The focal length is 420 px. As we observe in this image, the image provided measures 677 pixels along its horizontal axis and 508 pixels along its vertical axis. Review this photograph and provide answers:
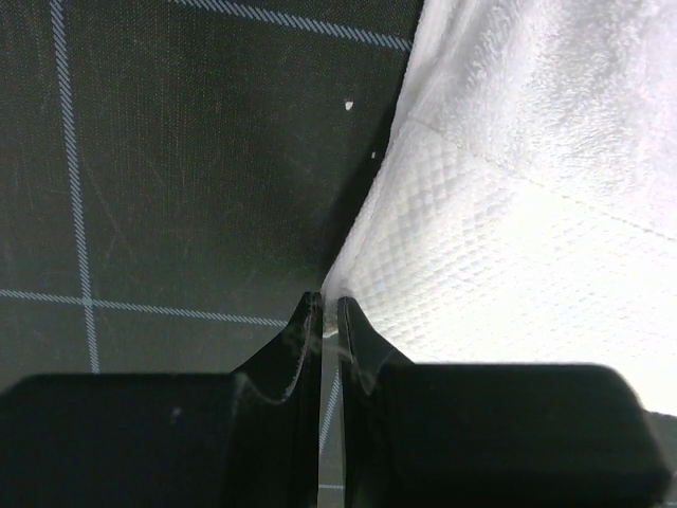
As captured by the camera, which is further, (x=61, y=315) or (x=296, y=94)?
(x=61, y=315)

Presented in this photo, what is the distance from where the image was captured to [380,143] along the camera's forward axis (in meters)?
0.14

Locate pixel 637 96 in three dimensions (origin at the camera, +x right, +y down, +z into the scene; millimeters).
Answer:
(93, -50, 129)

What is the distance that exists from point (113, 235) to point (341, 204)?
82 mm

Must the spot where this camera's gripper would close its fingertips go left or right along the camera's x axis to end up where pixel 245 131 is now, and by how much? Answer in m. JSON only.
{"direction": "left", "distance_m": 0.027}

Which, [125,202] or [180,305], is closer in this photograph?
[125,202]

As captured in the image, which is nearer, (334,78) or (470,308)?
(334,78)

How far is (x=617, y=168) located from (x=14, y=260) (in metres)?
0.22

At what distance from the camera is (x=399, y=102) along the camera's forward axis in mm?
130

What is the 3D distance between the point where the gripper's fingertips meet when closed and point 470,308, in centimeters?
5.6

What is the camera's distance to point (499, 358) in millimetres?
175

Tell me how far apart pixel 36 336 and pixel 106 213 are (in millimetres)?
67

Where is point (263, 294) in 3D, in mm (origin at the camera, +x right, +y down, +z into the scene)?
(-30, 15, 163)

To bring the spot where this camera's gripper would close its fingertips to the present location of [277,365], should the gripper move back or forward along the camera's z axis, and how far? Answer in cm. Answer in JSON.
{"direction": "back", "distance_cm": 6.5}

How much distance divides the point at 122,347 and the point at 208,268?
0.182 ft

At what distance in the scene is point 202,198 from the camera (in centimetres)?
14.2

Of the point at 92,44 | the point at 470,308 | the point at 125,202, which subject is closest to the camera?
the point at 92,44

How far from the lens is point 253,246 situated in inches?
6.00

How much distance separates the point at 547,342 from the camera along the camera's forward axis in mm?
173

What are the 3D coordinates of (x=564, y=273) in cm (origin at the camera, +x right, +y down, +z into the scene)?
(8.7, 0.7, 15.9)

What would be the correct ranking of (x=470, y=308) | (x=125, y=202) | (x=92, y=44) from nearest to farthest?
1. (x=92, y=44)
2. (x=125, y=202)
3. (x=470, y=308)

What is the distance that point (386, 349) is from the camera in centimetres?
9.3

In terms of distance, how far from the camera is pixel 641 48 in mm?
122

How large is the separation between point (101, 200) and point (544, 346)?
18.1 cm

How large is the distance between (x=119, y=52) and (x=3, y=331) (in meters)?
0.12

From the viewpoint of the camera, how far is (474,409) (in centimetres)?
3.2

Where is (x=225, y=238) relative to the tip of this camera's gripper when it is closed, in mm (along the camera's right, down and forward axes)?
(-38, -25, 1)
